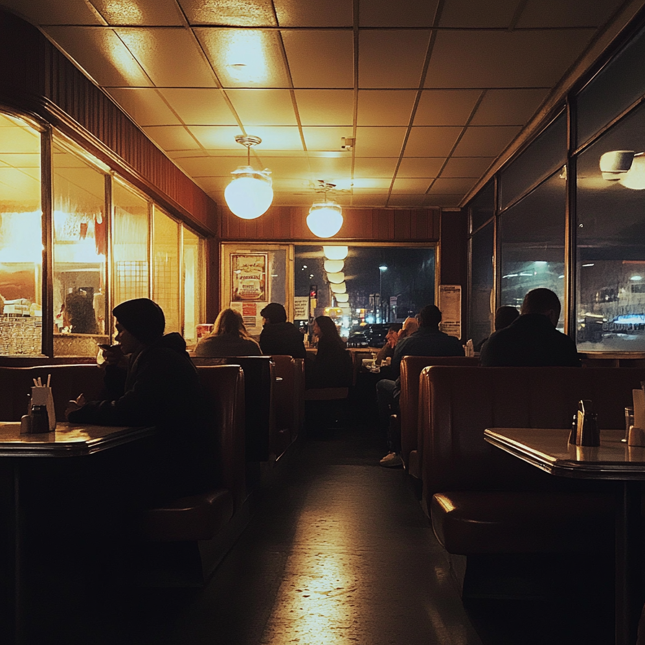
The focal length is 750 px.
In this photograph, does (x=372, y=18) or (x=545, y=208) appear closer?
(x=372, y=18)

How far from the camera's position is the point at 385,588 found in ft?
10.3

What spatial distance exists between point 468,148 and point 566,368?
4.24 meters

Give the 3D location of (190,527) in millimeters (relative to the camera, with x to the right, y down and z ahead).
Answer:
(-535, 827, 3018)

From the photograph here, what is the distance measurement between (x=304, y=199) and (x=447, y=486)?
7.18 meters

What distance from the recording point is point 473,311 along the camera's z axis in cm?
1015

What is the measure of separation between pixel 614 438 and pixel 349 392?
7.13 m

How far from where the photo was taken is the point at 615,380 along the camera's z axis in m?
3.43

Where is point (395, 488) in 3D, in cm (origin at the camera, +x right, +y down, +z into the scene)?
(51, 116, 524)

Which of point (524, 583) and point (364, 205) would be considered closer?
point (524, 583)

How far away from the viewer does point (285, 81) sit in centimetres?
546

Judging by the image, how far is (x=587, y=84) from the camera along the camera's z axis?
522 centimetres

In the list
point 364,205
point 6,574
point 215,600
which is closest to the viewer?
point 6,574

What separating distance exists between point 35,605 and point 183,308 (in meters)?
6.24

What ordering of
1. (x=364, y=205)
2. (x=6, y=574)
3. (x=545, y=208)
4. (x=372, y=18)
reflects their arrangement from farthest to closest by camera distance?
(x=364, y=205) > (x=545, y=208) > (x=372, y=18) > (x=6, y=574)

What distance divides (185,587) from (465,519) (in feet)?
4.01

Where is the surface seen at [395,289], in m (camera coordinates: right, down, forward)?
(1.07, -0.48, 10.93)

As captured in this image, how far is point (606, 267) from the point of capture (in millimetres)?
5088

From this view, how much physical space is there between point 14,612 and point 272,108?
460 centimetres

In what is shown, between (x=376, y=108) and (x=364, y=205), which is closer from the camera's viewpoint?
(x=376, y=108)

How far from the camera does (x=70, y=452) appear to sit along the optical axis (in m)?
2.28

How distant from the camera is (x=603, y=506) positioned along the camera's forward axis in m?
2.91

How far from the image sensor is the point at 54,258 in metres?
5.16
